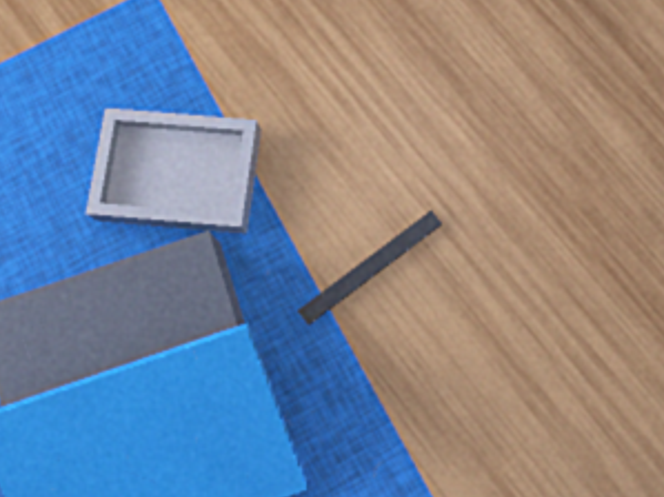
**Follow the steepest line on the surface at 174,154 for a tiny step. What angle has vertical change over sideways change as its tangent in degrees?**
0

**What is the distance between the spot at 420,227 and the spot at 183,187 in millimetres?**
140

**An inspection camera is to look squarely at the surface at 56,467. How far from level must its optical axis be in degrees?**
66

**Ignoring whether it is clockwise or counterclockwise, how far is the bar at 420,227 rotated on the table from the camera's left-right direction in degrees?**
36

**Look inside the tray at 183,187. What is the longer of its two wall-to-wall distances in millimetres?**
76

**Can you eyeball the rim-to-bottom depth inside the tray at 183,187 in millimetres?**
9

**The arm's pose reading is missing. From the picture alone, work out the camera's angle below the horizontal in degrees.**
74

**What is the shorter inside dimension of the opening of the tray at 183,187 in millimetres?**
51

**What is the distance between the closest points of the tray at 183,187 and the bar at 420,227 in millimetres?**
55

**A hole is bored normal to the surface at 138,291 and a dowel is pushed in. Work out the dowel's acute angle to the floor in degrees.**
90

